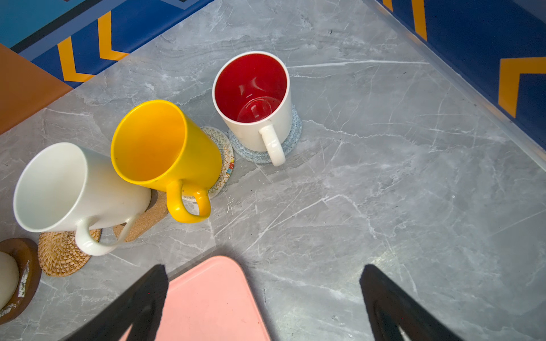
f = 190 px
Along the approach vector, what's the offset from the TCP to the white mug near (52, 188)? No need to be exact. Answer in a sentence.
Along the tool axis, the white mug near (52, 188) sits beyond the tool tip by 0.12 m.

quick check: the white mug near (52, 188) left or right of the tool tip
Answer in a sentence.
In the photo, the white mug near (52, 188) is found to the left of the gripper.

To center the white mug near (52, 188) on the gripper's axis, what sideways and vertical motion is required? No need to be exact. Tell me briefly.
You'd move 0.23 m to the left and 0.03 m down.

